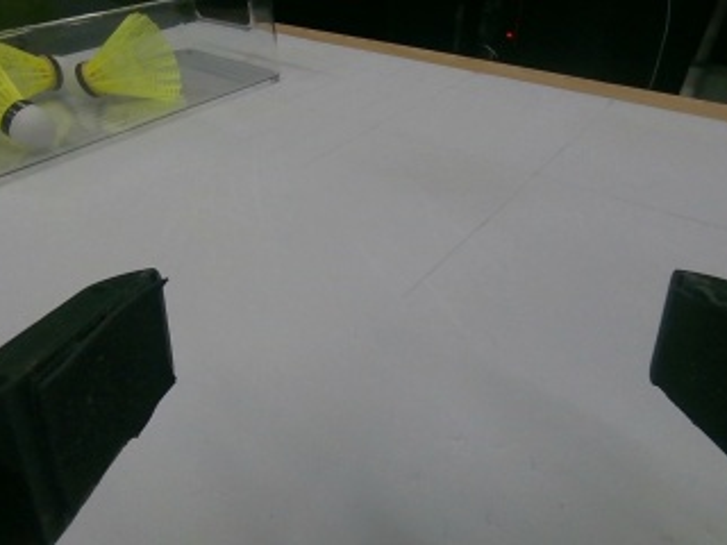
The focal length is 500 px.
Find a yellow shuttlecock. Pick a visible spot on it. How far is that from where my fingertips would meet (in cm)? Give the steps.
Where the fingertips would meet: pixel (408, 301), depth: about 11.2 cm
Yellow shuttlecock: pixel (135, 69), depth: about 32.9 cm
Ahead = object depth - fingertip depth = 32.9 - 11.2 = 21.7 cm
Right of the fingertips: about -16.5 cm
Down from the fingertips: about -14.3 cm
Total distance = sqrt(ahead^2 + right^2 + down^2) = sqrt(21.7^2 + (-16.5)^2 + (-14.3)^2) = 30.8 cm
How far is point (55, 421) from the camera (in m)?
0.061
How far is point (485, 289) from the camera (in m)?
0.214
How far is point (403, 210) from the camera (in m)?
0.265
